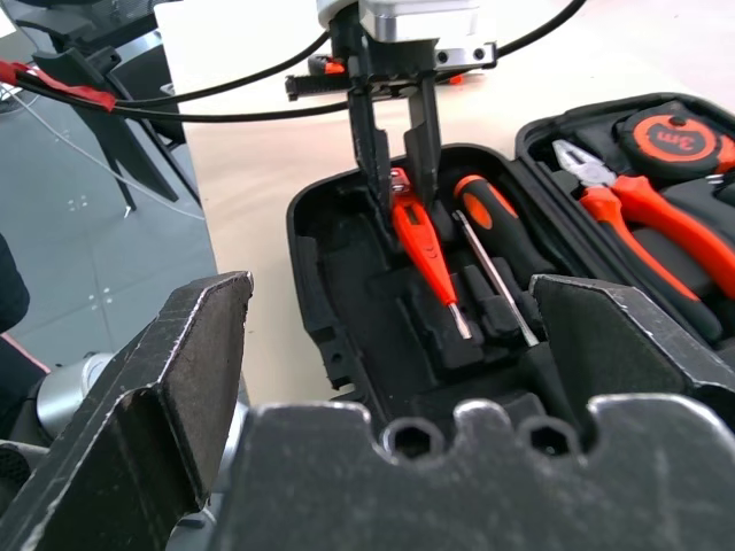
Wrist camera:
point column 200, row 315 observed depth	7.3cm
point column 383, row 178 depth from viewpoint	23.5cm
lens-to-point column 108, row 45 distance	91.4cm
